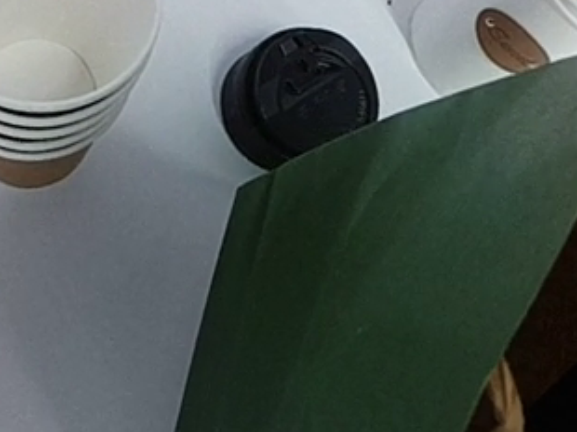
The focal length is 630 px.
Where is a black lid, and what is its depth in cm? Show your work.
Pixel: (298, 90)
Edge pixels: (224, 124), (362, 60)
Span in the image = sqrt((362 - 224)**2 + (124 - 60)**2) = 152 px
Real span ~ 9.3 cm
Distance from the camera = focal length * real span / span in the image = 630 * 9.3 / 152 = 38.5 cm
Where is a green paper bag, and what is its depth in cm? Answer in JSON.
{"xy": [376, 345], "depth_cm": 9.9}
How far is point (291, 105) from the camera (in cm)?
35.1
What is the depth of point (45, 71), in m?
0.27
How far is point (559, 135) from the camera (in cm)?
8.6
